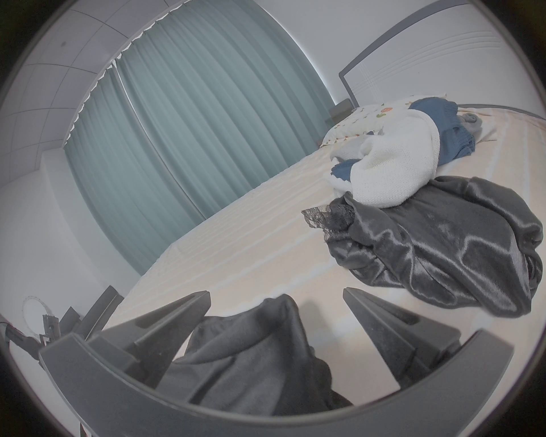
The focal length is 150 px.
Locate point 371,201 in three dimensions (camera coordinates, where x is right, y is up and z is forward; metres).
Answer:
(0.102, 0.017, 0.133)

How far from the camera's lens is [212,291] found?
0.817 ft

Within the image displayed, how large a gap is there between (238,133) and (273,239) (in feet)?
4.117

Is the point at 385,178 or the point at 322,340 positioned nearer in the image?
the point at 322,340

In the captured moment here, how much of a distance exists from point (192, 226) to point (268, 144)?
1.158 meters

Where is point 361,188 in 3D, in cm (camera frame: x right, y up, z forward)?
(9.6, 3.2, 14.2)

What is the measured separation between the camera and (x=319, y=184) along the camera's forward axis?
0.402 metres

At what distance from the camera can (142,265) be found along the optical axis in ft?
5.475

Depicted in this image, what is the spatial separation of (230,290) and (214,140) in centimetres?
136.3

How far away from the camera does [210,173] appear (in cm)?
131.5

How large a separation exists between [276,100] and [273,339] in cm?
154.5

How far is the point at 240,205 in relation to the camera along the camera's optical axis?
81.2cm

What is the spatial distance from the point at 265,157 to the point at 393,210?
51.95 inches

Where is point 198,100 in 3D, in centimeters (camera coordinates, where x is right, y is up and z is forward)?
(-67.5, 107.8, 103.4)

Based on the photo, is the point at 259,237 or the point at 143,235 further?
the point at 143,235

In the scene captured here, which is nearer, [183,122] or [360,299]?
[360,299]

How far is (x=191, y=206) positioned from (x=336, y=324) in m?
1.608

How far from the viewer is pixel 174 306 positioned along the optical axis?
6.1 centimetres

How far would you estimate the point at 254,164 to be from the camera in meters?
1.321

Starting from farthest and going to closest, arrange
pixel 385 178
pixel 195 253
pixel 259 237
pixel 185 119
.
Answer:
pixel 185 119 → pixel 195 253 → pixel 259 237 → pixel 385 178

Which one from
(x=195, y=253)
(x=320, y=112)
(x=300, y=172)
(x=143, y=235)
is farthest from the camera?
(x=143, y=235)

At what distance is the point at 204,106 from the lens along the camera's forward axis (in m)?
1.065

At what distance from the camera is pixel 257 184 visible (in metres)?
1.395
